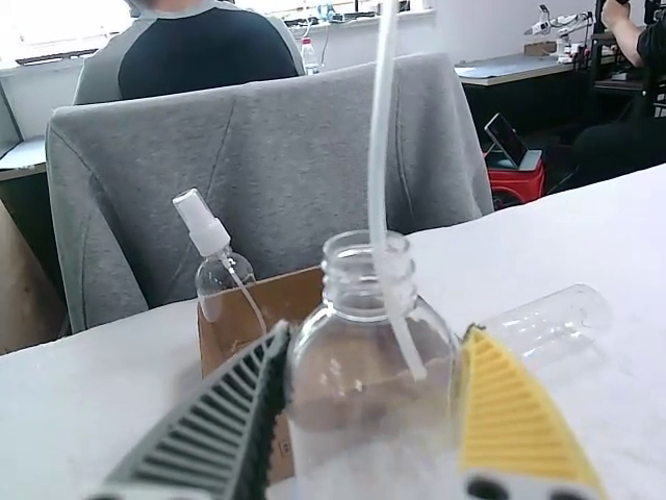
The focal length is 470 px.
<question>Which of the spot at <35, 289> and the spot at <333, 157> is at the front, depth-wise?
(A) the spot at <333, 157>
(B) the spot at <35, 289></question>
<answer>A</answer>
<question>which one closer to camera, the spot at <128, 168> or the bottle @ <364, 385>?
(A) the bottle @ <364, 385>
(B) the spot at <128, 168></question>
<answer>A</answer>
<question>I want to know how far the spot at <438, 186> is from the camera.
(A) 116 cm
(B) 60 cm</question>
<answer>B</answer>
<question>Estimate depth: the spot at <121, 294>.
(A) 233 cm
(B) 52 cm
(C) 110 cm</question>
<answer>B</answer>
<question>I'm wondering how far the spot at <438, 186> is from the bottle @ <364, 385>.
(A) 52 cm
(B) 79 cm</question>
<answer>A</answer>
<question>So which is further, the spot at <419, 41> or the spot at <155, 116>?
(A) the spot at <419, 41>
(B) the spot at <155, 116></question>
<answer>A</answer>
